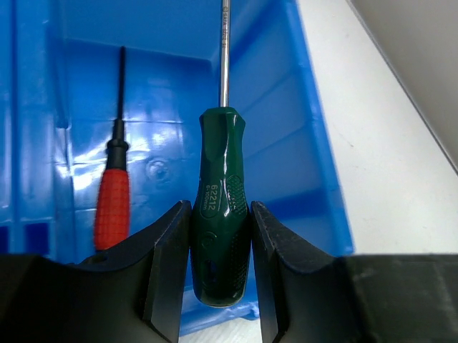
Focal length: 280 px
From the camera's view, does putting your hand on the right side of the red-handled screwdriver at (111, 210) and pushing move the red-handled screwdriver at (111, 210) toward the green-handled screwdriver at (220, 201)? No.
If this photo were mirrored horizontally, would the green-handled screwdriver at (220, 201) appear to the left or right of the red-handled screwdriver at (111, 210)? Left.
